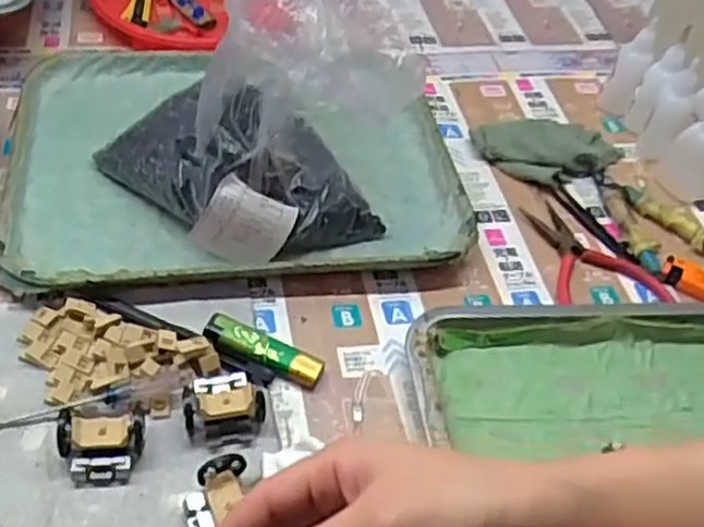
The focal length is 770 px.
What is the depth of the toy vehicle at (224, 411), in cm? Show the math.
Opposite edges: (182, 406), (266, 406)
Actual size ≈ 5.0 cm
Size in the image = 266 − 182 = 84 px
Depth = focal length × actual size ÷ size in the image = 770 × 5.0 ÷ 84 = 45.8 cm
